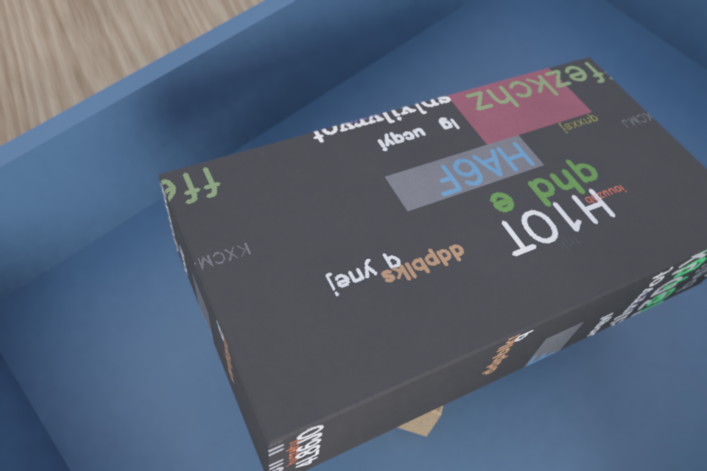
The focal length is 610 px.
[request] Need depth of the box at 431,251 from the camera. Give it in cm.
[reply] That's 18.2 centimetres.
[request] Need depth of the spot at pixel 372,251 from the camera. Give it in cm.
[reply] That's 18.0 centimetres.
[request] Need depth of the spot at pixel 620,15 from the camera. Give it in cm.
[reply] That's 36.9 centimetres.
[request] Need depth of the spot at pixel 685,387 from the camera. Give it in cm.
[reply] That's 26.3 centimetres.
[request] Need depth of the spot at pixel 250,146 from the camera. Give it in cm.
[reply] That's 32.0 centimetres.
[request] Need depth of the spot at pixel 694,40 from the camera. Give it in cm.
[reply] That's 34.5 centimetres.
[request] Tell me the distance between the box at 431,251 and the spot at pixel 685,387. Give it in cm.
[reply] Straight line: 15.8 centimetres.
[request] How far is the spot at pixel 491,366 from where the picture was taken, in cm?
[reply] 18.3 centimetres.
